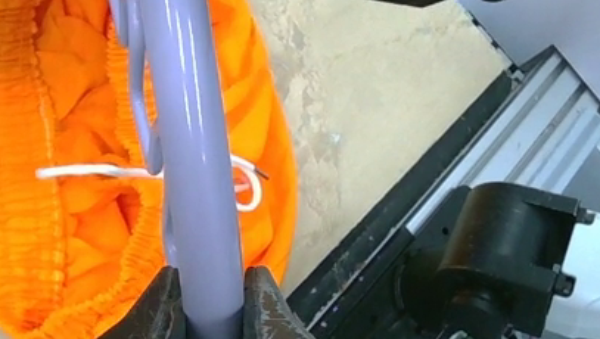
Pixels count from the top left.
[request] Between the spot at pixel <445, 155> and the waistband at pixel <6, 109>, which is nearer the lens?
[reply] I'd say the waistband at pixel <6, 109>.
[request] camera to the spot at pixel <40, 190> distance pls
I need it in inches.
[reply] Roughly 14.5 in.
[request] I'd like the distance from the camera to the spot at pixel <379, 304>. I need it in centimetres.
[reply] The depth is 48.0 cm.
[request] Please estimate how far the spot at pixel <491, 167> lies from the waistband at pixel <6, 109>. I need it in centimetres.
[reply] approx 40.4 cm
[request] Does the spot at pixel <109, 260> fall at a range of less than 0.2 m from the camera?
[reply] No
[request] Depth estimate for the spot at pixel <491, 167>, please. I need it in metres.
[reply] Approximately 0.574 m.
